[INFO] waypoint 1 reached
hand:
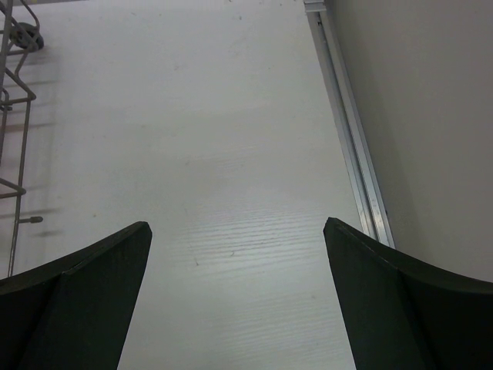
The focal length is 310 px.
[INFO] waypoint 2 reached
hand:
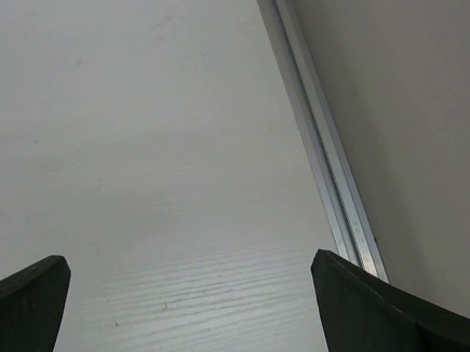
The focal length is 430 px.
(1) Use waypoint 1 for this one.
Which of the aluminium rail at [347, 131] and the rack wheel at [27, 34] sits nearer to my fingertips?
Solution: the aluminium rail
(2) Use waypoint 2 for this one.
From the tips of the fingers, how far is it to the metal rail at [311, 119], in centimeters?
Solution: 28.7 centimetres
